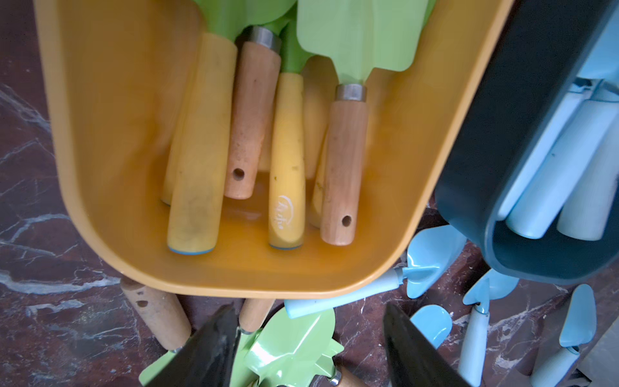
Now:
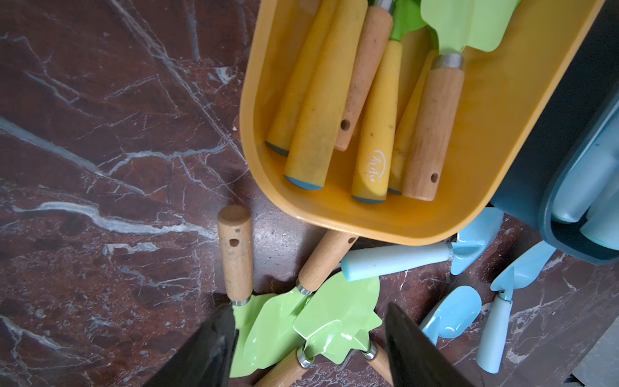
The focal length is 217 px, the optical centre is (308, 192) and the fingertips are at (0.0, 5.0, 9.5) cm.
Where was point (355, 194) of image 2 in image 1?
[270, 241]
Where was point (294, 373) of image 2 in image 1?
out of view
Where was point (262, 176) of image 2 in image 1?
[117, 259]
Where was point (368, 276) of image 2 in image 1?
[311, 312]
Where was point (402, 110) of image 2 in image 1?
[322, 139]
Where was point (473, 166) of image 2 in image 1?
[395, 199]
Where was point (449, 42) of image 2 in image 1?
[347, 70]
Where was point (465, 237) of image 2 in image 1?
[418, 260]
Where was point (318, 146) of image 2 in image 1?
[190, 211]
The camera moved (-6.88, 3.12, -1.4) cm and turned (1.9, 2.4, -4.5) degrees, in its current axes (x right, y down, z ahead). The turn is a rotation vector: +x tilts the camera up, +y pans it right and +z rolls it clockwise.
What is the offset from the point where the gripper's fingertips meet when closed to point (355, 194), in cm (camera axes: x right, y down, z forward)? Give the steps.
Match in image 1: (270, 241)
Lens distortion: small
With the camera's turn undone = (270, 241) rotated by (-1.9, -2.4, 4.5) degrees = (256, 246)
Shift in x = 256 - 355 = -99 px
Pixels from centre = 256 - 308 = -52 px
Depth = (focal length * move right - pixels from centre * move ahead) / shift = (217 * (-6.88) - (-52) * (-1.4)) / (-99) = (-1492.96 - 72.8) / (-99) = -1565.76 / (-99) = 15.8 cm
Right of the camera = (x - centre x) * depth / focal length = (355 - 308) * 15.8 / 217 = 3.4 cm
Down from the camera = (y - centre y) * depth / focal length = (194 - 192) * 15.8 / 217 = 0.1 cm
Offset = (right, down, depth) - fingertips = (3.4, 0.1, 15.8) - (0.0, 5.0, 9.5) = (3.4, -4.9, 6.3) cm
Between the fingers? no
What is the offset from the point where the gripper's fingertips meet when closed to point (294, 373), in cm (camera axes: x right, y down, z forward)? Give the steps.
Match in image 1: out of view, so can't triangulate
Depth ~ 22.5 cm
Right of the camera ~ -1.5 cm
Down from the camera ~ 17.6 cm
Offset = (right, down, depth) - fingertips = (-1.5, 17.6, 22.5) - (0.0, 5.0, 9.5) = (-1.5, 12.6, 13.0) cm
Between the fingers? no
